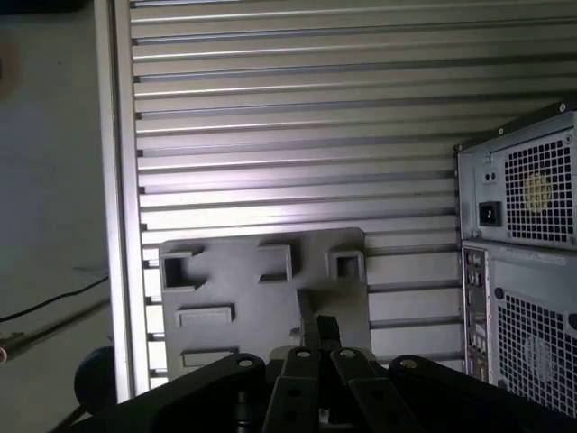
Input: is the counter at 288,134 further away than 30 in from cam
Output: no
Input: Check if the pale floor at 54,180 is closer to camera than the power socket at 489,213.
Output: no
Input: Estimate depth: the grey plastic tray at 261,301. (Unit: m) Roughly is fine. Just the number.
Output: 0.37
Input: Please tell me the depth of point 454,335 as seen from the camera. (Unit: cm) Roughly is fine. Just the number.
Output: 38
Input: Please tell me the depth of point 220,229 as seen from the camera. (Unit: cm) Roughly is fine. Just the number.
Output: 38
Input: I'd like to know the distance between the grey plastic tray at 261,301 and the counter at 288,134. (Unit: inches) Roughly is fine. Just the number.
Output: 7
